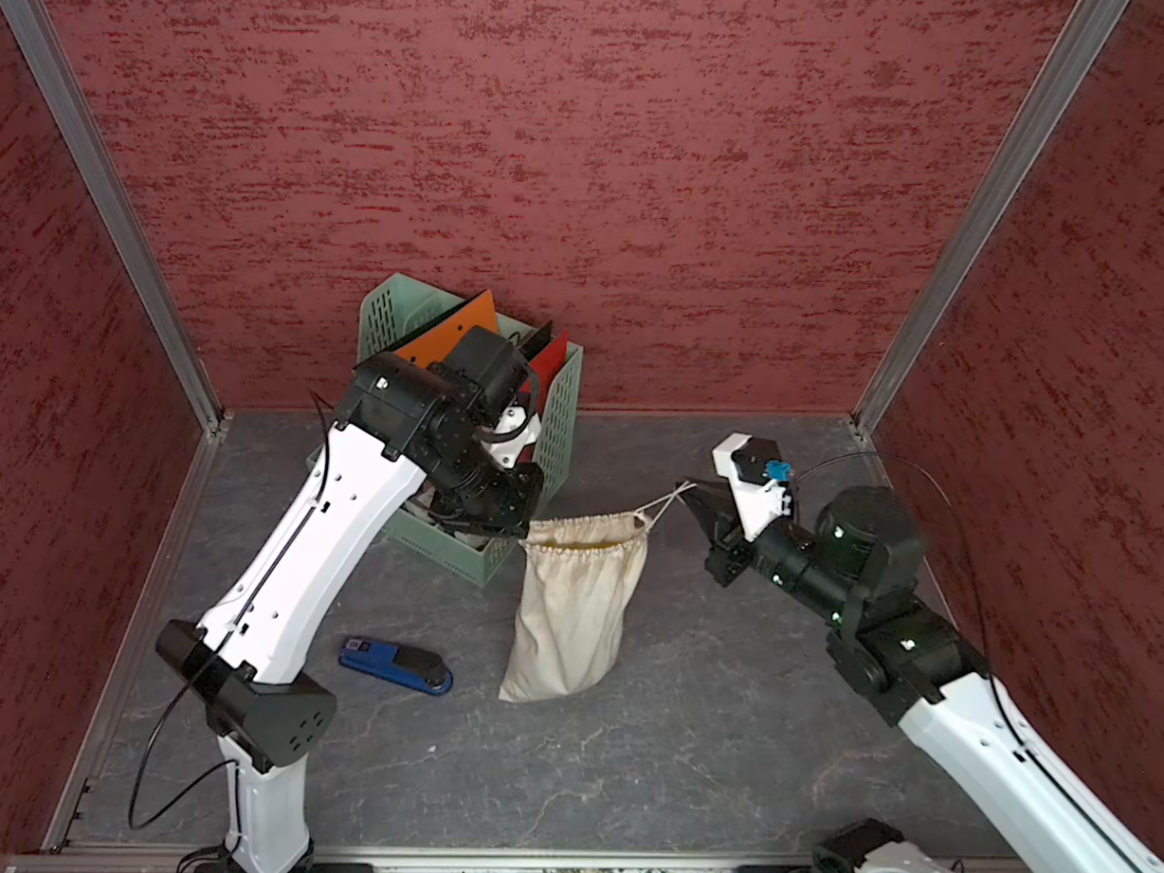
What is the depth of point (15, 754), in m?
0.79
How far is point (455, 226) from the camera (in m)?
0.98
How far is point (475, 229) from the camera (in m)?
0.98
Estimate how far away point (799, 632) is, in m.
0.97
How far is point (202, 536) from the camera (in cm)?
107.1
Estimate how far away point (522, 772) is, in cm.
84.7
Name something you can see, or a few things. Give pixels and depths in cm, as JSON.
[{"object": "blue black stapler", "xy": [428, 671], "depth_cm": 88.9}]
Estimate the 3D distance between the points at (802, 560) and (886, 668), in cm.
11.0
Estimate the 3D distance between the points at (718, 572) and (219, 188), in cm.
82.7
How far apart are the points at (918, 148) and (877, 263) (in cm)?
17.3
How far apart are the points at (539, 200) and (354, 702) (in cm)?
72.4
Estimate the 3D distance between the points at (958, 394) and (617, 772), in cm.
75.5
